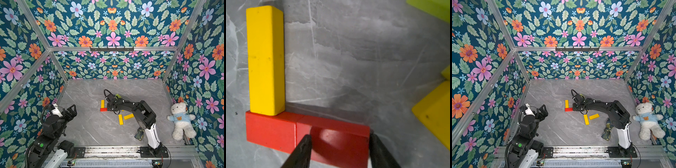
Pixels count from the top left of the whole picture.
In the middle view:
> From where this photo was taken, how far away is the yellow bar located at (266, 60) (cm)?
10.1 cm.
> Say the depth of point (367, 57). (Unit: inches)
3.6 in.
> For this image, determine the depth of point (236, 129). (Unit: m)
0.145 m.
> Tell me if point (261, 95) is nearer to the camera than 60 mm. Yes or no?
No.
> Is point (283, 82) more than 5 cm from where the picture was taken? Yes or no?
Yes.
